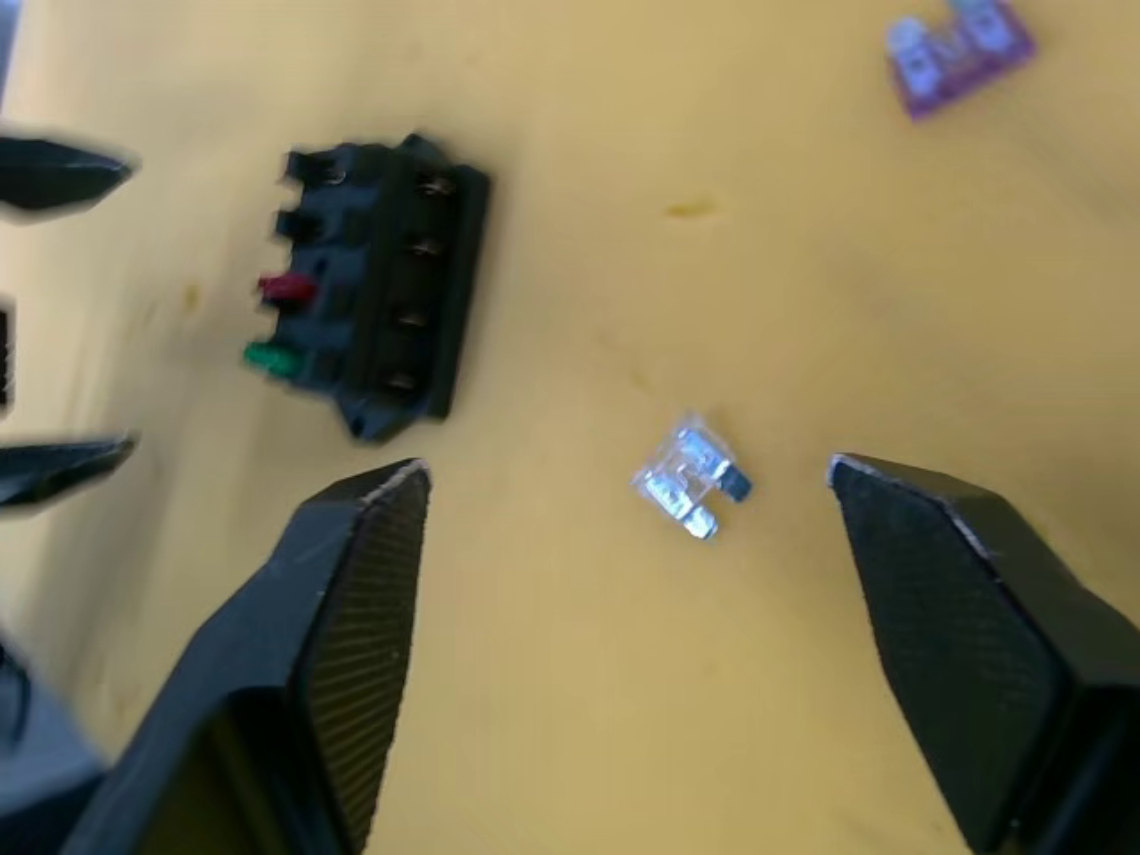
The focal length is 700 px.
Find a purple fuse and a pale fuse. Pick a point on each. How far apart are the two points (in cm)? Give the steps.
Purple fuse: at (959, 48), depth ≈ 10.7 cm
Pale fuse: at (688, 480), depth ≈ 13.3 cm
Difference across the image ≈ 8.0 cm
Depth difference = 13.3 - 10.7 = 2.6 cm
Distance = sqrt(difference across the image^2 + depth difference^2) = sqrt(8.0^2 + 2.6^2) = 8.4 cm
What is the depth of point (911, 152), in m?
0.115
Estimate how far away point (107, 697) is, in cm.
27.6
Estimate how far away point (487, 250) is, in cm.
17.8
